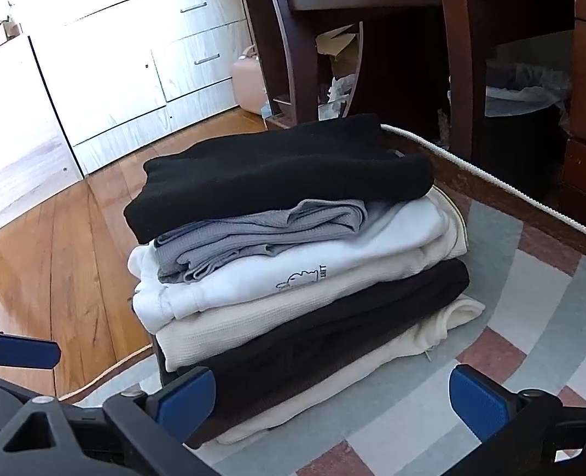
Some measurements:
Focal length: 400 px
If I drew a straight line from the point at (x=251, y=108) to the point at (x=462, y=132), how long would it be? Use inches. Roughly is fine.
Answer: Straight line: 44 inches.
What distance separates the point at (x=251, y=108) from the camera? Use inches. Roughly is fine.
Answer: 57 inches or so.
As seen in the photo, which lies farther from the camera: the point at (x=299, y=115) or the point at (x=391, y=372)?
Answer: The point at (x=299, y=115).
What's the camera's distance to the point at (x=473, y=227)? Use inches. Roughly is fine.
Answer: Somewhere near 19 inches.
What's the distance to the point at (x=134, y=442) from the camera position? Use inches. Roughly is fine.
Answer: The depth is 3 inches.
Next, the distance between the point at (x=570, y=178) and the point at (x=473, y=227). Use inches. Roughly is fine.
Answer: About 6 inches.
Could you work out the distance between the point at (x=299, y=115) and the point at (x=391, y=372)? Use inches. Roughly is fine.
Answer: About 18 inches, straight-line.
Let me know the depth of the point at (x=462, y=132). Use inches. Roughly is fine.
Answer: Estimated at 18 inches.
